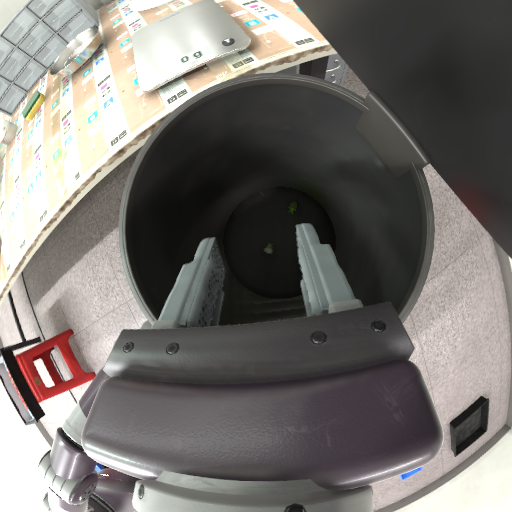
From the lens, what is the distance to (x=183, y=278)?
11.3 cm

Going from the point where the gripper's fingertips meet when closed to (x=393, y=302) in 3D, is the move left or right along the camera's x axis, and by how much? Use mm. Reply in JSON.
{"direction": "right", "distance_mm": 107}

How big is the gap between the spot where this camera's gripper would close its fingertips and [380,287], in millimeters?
128

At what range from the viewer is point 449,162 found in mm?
97

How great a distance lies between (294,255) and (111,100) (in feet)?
1.469

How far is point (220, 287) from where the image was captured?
0.467 feet

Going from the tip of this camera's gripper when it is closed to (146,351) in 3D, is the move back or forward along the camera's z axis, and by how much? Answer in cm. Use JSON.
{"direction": "back", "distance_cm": 9.0}

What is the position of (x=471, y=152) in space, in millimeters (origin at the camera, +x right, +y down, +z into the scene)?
(105, -50, 68)

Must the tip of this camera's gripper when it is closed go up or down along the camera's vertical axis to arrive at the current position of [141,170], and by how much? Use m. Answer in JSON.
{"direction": "up", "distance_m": 0.067}

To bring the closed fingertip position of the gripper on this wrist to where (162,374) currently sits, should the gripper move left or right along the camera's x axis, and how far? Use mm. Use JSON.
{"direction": "left", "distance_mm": 28}

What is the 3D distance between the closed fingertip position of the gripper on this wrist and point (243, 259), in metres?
0.322

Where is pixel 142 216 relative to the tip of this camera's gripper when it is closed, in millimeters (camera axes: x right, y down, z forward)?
(-104, -31, 34)

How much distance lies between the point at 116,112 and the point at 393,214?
0.394 metres

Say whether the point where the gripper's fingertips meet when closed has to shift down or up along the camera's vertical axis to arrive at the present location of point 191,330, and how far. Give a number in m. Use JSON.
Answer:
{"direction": "down", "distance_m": 0.028}

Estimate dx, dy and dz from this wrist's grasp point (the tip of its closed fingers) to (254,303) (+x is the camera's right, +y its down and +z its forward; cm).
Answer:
(-0.4, 8.5, 23.2)

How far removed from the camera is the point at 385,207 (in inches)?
8.19

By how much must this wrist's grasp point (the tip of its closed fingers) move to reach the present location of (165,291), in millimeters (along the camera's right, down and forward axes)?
(-85, 37, 45)

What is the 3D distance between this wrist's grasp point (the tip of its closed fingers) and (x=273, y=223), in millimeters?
321

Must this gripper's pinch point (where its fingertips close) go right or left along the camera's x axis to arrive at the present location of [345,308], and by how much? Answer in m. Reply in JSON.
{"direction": "right", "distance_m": 0.030}

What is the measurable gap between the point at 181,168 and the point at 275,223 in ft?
0.892
